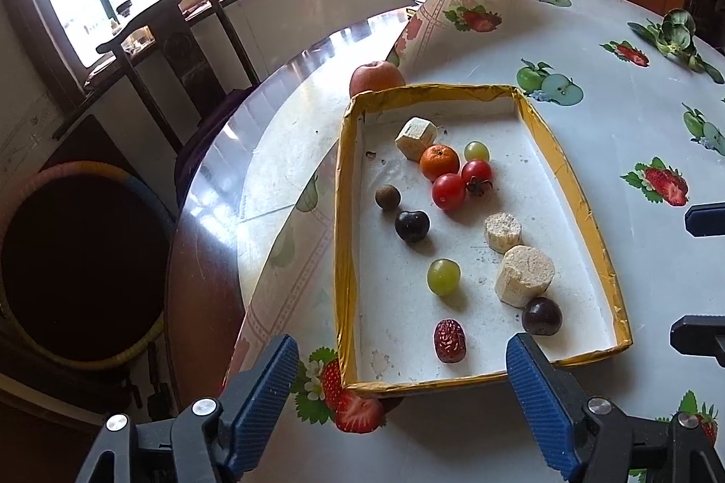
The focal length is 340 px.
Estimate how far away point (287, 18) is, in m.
1.031
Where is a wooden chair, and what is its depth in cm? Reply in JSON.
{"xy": [162, 49], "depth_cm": 70.0}
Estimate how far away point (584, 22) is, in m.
0.407
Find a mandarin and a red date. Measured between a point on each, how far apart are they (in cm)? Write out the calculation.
Mandarin: at (439, 162), depth ≈ 28.8 cm
Red date: at (450, 340), depth ≈ 20.8 cm
Offset across the image ≈ 13.4 cm
Depth offset = 28.8 − 20.8 = 8.0 cm
Total distance = √(offset across the image² + depth offset²) = √(13.4² + 8.0²) = 15.6 cm
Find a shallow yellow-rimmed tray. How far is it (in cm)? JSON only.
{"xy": [583, 218], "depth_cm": 23.9}
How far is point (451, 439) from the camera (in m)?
0.197
